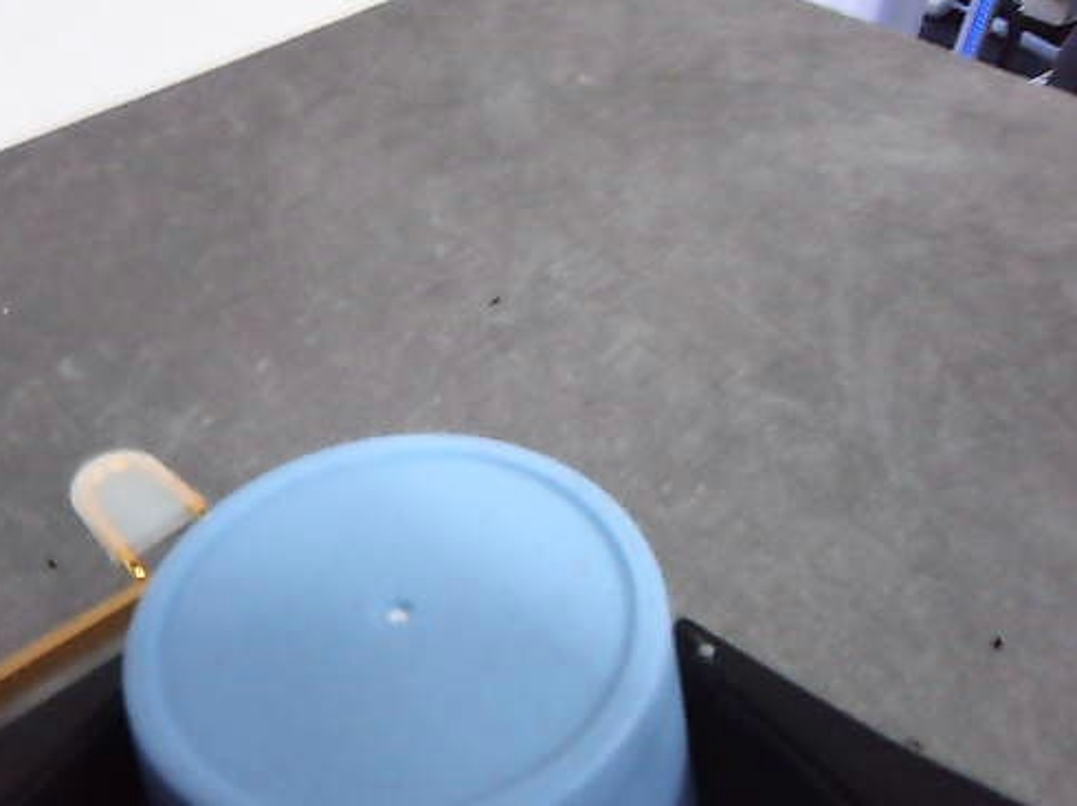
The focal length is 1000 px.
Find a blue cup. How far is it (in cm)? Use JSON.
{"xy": [405, 697], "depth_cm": 9.3}
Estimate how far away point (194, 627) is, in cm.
10.2
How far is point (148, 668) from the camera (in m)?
0.099
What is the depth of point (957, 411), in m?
0.411
